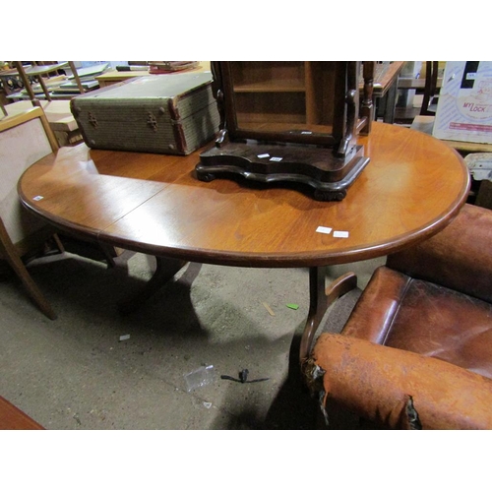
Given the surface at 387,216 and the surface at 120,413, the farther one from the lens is the surface at 120,413.
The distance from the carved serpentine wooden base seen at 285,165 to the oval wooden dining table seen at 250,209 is 0.6 ft.
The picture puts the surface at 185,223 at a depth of 4.7 ft.
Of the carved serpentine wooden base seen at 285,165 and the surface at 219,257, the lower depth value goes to the surface at 219,257.
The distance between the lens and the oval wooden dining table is 4.8 ft.
